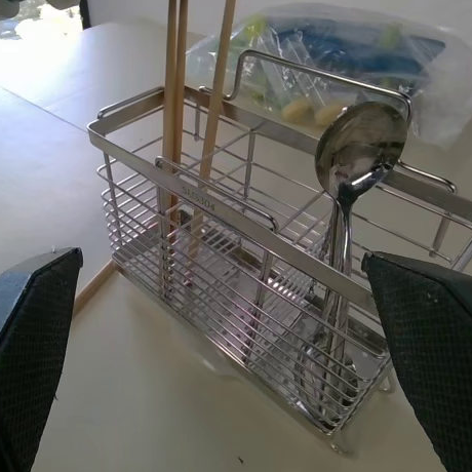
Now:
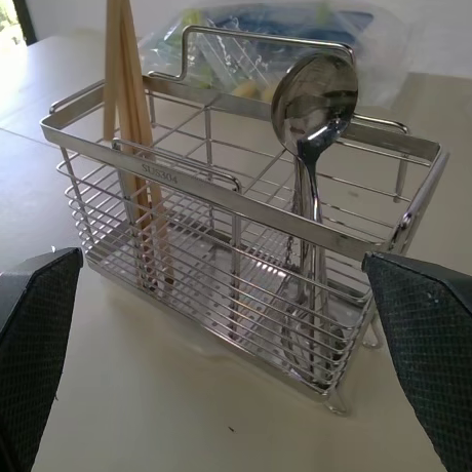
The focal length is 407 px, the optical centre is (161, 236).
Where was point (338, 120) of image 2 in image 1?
[383, 170]
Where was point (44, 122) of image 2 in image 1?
[91, 127]
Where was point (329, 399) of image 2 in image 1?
[333, 439]
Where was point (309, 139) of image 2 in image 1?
[351, 183]
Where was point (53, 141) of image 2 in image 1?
[97, 145]
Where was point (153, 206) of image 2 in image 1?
[183, 223]
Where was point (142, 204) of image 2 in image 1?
[173, 220]
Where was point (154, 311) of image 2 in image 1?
[171, 321]
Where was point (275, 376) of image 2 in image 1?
[281, 407]
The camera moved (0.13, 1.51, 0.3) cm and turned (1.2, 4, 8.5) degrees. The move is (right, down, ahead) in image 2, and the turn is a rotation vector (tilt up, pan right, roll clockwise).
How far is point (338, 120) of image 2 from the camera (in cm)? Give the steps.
Same point in image 1: (383, 170)
Lens distortion: small
Corrected for the turn = (383, 170) rotated by (-1.2, -4, -8.5) degrees = (336, 152)
Disparity in y = 152 - 120 = 32 px
Pixels from centre = 152 - 236 = -84 px
Depth = (focal length · move down - pixels from centre · move ahead) / disparity = (407 · 1.51 - (-84) · 0.3) / 32 = (614.57 - (-25.2)) / 32 = 639.77 / 32 = 20.0 cm
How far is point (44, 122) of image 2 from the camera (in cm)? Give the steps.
Same point in image 1: (91, 127)
Lens distortion: small
Corrected for the turn = (91, 127) rotated by (-1.2, -4, -8.5) degrees = (47, 148)
Disparity in y = 148 - 122 = 26 px
Pixels from centre = 148 - 236 = -88 px
Depth = (focal length · move down - pixels from centre · move ahead) / disparity = (407 · 1.51 - (-88) · 0.3) / 26 = (614.57 - (-26.4)) / 26 = 640.97 / 26 = 24.7 cm
